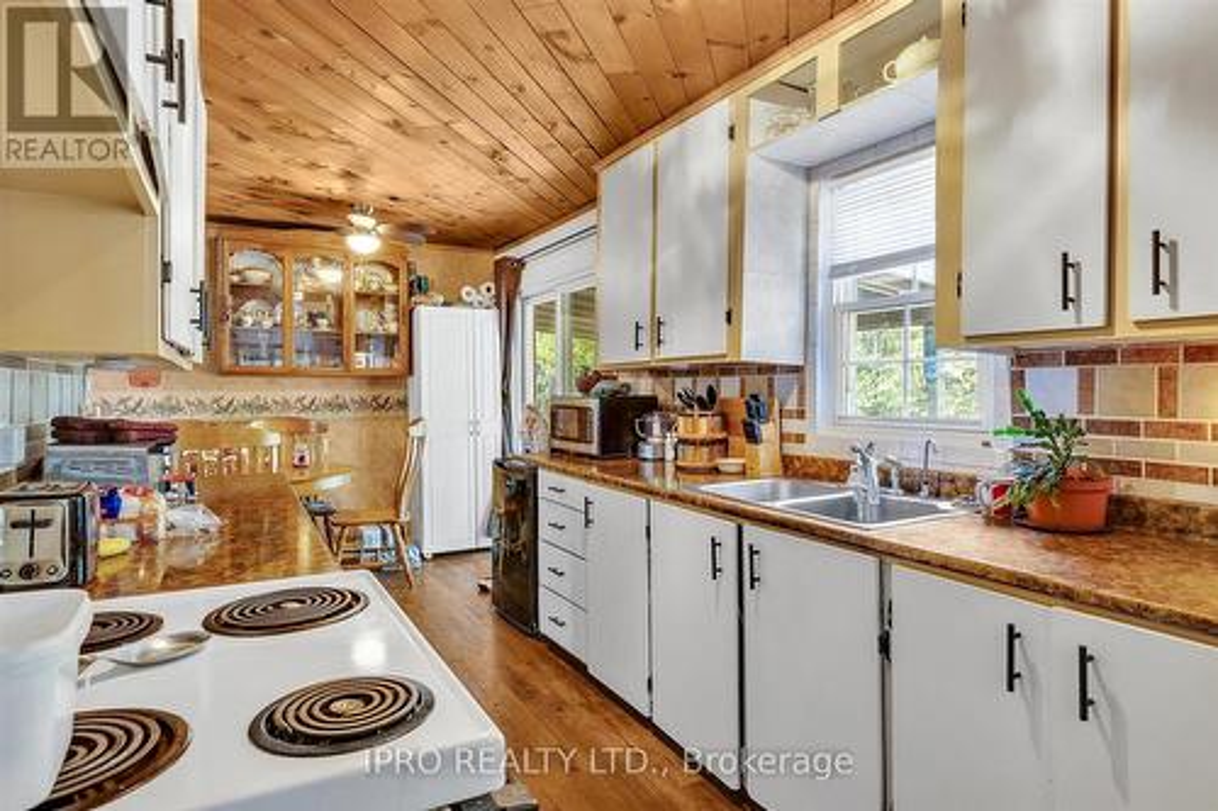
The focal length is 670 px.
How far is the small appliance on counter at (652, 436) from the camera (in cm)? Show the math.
Endpoints: (655, 411), (655, 461)
Actual span: about 24.6 cm
Apparent span = 461 - 411 = 50 px
Depth = focal length * actual span / apparent span = 670 * 24.6 / 50 = 329.6 cm
